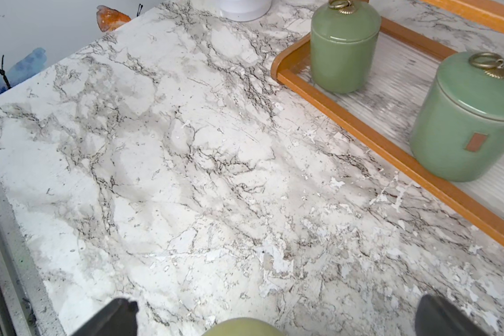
fingertips to the green canister near (475, 122): 22.2 centimeters
